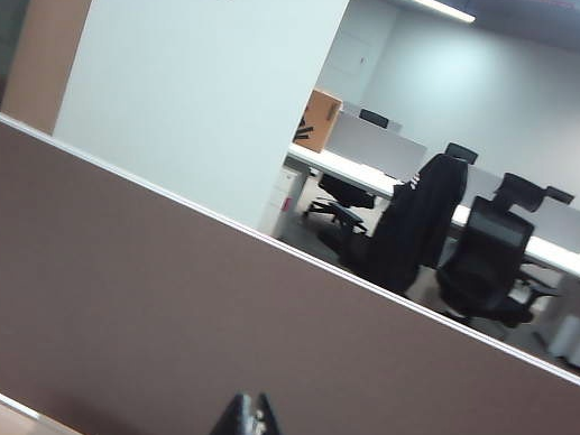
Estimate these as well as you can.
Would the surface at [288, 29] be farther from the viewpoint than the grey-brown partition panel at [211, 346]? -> yes
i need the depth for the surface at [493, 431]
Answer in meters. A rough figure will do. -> approximately 0.5 metres
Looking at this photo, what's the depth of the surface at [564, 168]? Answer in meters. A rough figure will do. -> approximately 5.0 metres
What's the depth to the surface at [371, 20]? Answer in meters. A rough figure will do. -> approximately 5.4 metres
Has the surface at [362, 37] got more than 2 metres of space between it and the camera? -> yes
